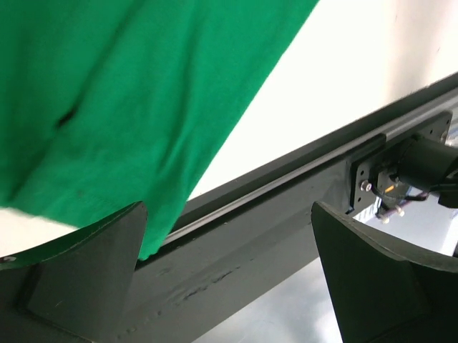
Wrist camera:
The gripper must shift which way to line up with the dark rail at (286, 186), left or right?
Answer:
Right.
How much more must the gripper move forward for its fingers to be level with the dark rail at (286, 186)? Round it.
Answer:
Approx. 0.09 m.
